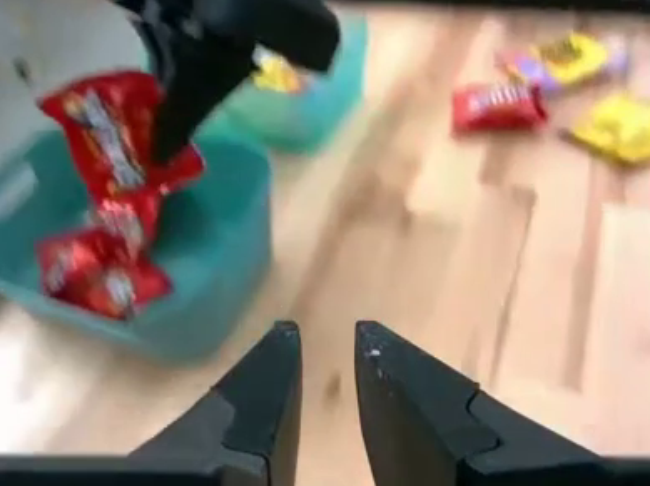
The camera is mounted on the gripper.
**Question:** For a student exercise: find the displacement, in the gripper frame, from the fingertips to the red packet at [498, 107]. Tell me briefly.
**Answer:** Approximately 16.9 centimetres right, 1.3 centimetres up and 35.9 centimetres forward.

**Question:** how far in front of the tool tip is the teal bin at [30, 204], along the approach
Tell me briefly.
**Answer:** 30.0 centimetres.

**Question:** How far should the hand move laterally to line up with the teal bin at [30, 204]? Tell me briefly.
**Answer:** Should be 20.0 centimetres left.

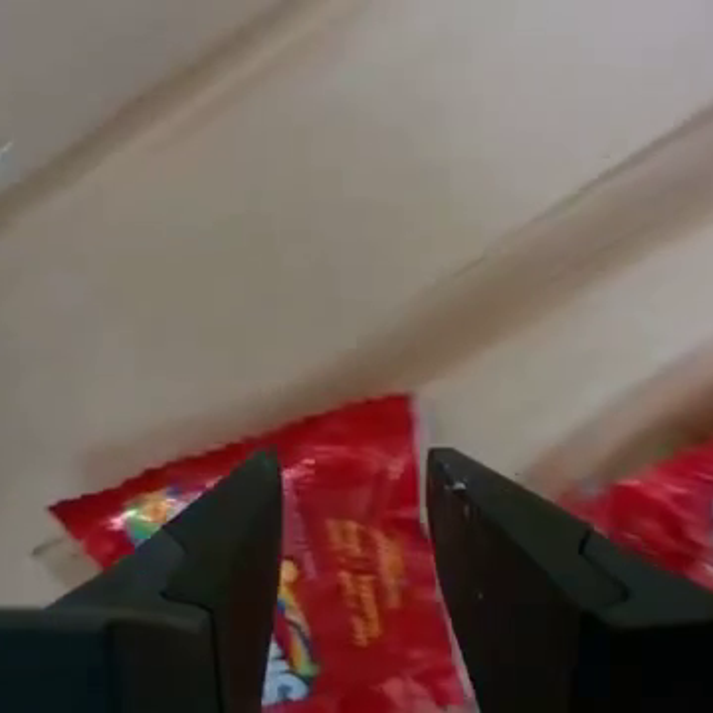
**Question:** For a student exercise: find the displacement, in the gripper frame, from the fingertips to the red packet at [361, 640]. Tell me briefly.
**Answer:** Approximately 0.3 centimetres right, 4.8 centimetres down and 1.2 centimetres forward.

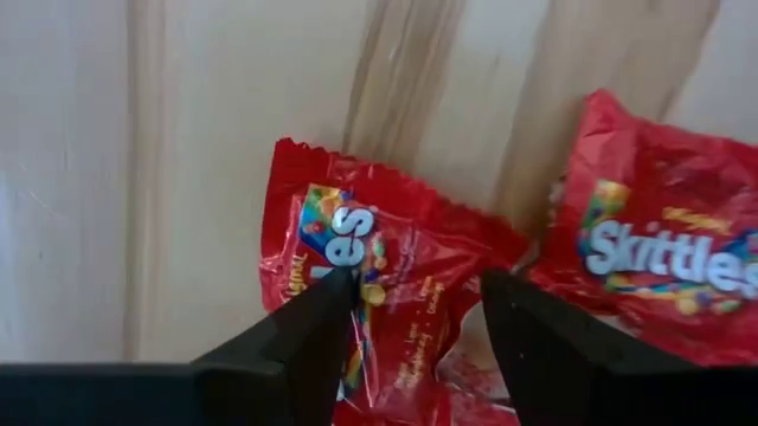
**Question:** For a student exercise: find the displacement, in the gripper frame, from the fingertips to the red candy packet at [648, 258]. Tell me briefly.
**Answer:** Approximately 6.3 centimetres right, 0.9 centimetres up and 0.2 centimetres back.

